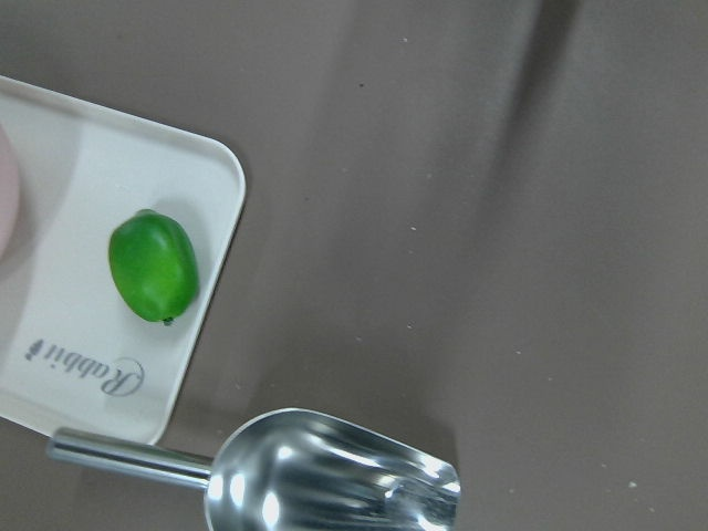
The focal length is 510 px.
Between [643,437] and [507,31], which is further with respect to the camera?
[507,31]

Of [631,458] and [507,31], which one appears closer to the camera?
[631,458]

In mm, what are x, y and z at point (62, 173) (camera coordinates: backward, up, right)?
(-366, 65, -210)

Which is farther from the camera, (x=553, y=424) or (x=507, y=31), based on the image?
(x=507, y=31)

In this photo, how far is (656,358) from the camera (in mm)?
311

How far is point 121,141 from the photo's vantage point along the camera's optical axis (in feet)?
1.194

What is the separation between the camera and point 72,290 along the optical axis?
1.167 feet

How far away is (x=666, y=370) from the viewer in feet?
1.017

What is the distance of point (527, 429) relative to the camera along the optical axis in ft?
1.035

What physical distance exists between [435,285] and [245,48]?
0.702 feet

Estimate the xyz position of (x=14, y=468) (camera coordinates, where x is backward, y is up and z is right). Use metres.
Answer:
(-0.349, -0.140, -0.233)

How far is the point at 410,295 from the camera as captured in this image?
0.332 metres

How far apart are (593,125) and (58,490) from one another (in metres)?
0.430

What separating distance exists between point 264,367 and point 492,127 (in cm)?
21.8

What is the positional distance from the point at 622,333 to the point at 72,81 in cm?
41.6

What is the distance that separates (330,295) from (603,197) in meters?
0.186

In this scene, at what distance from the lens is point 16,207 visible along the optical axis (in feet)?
1.077

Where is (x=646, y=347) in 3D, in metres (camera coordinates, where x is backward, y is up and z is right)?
(-0.313, -0.051, 0.178)

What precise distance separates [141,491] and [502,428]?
239mm

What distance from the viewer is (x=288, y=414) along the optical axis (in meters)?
0.298

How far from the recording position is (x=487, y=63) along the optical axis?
34.2 cm
